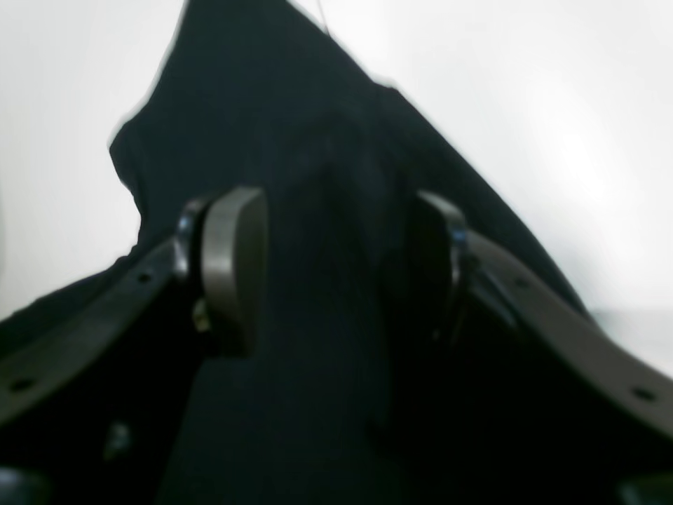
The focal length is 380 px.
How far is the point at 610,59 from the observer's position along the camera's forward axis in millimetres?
162

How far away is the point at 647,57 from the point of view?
0.512ft

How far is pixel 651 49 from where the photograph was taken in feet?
0.510

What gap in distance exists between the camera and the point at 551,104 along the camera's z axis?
0.564 feet

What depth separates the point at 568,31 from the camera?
16.9cm
